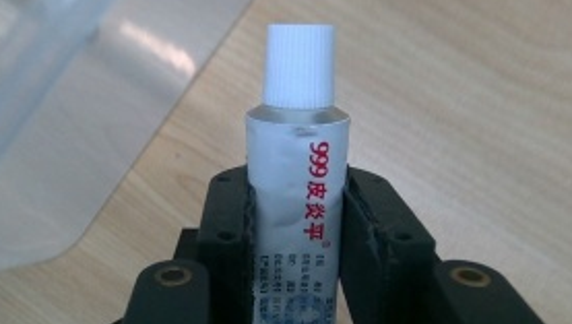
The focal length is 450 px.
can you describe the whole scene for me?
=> two black gripper jaws hold a silvery tube with a ridged white cap, red chinese characters and the number 999 on it. behind it is a light wood-grain surface. something clear or whitish that looks like plastic sits in the upper left.
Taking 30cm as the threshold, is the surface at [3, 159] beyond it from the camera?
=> no
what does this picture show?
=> a black gripper holding a small silvery tube with a white cap and red lettering above a light wood surface.
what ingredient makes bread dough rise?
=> yeast
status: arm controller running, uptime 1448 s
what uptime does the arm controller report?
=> 1448 s
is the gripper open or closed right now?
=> it's closed around a tube, with a jaw pressed against each side.
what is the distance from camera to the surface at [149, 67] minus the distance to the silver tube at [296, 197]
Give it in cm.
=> ~9.4cm
